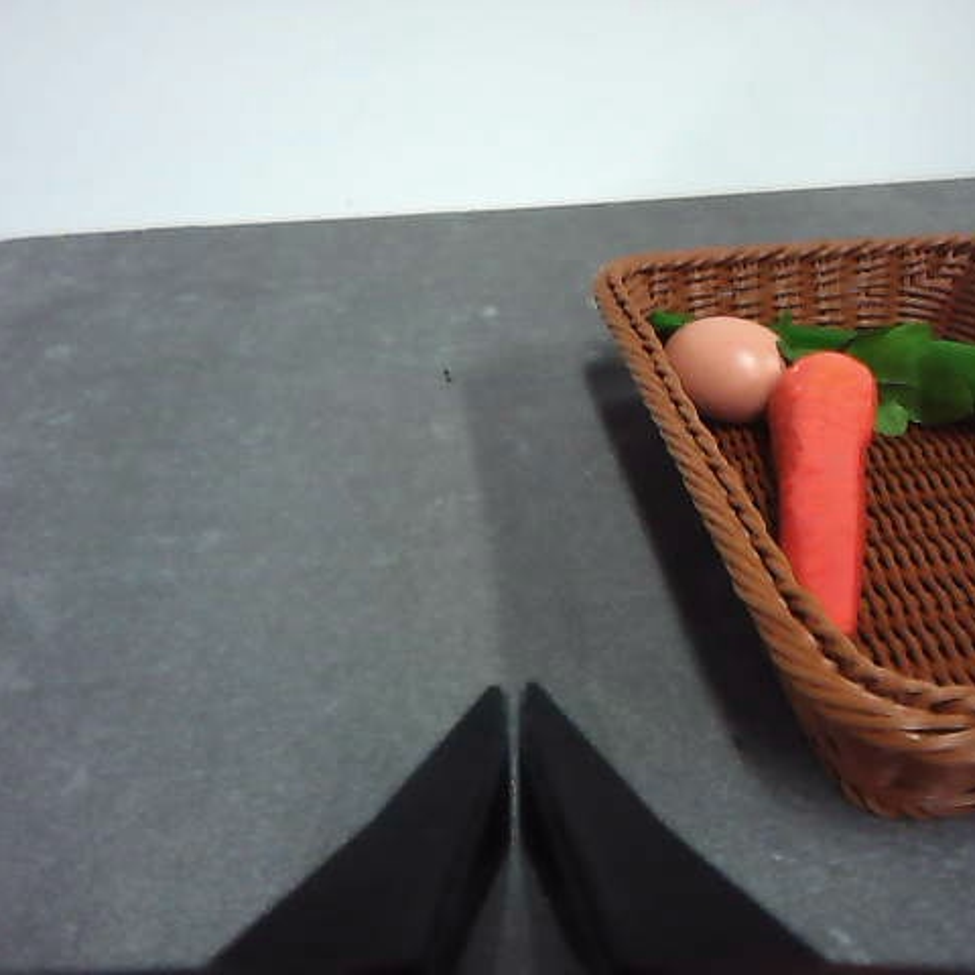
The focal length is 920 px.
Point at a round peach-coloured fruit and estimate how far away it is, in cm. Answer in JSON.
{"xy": [728, 368], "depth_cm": 37.5}
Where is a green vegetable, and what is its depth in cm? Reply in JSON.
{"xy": [937, 376], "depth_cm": 37.5}
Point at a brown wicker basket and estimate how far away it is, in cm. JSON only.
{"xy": [906, 713], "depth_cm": 19.0}
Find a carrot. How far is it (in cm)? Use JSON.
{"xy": [825, 478], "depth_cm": 30.8}
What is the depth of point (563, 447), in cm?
41.5
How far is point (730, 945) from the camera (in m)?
0.068
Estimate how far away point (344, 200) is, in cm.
69.9
